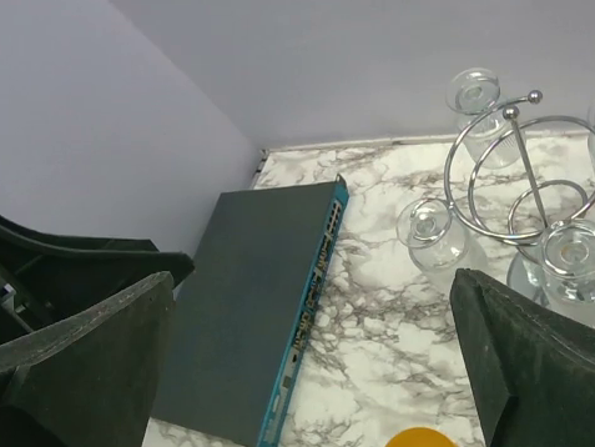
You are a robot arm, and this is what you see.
Depth of pixel [215, 116] from the viewer (centimeters)? Reply in plain English.
Answer:
Around 104.3 cm.
Quick one: depth of pixel [323, 438] (centimeters)? Reply in plain English.
Answer:
About 67.3 cm from the camera.
Need to know the nearer one: pixel [430, 309] or pixel [217, 26]. Reply in plain English.
Answer:
Pixel [430, 309] is nearer the lens.
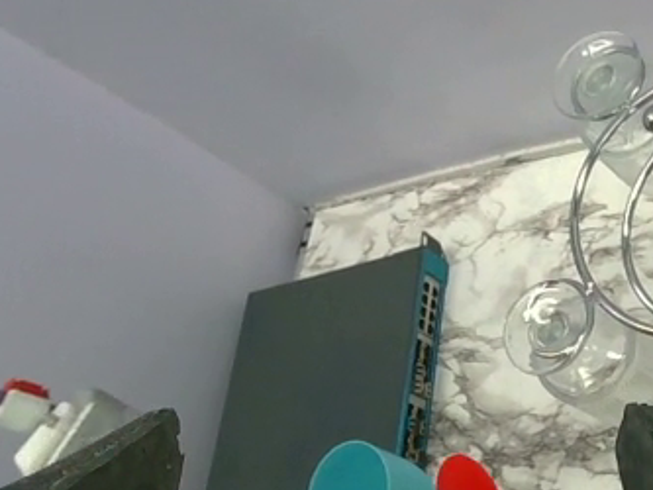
Depth of pixel [404, 208] from the viewer (centimeters)? Reply in plain English.
Answer:
Around 92.9 cm.
Quick one: depth of pixel [130, 310] (centimeters)? Reply in plain English.
Answer:
About 91.5 cm from the camera.
Need to know the nearer one: pixel [87, 98] or pixel [189, 18]. Reply in plain English.
Answer:
Pixel [189, 18] is nearer the lens.
